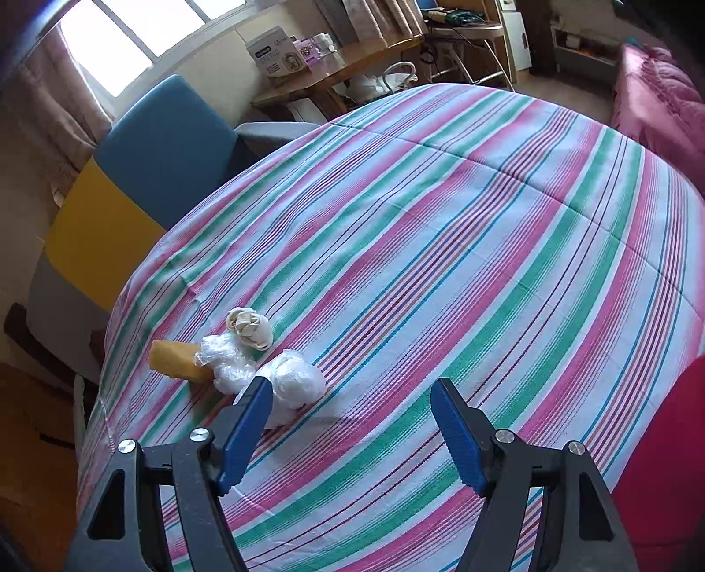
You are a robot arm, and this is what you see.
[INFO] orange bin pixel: Orange bin not visible
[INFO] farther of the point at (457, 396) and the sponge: sponge
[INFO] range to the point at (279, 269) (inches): 10.6
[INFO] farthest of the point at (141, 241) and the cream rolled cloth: point at (141, 241)
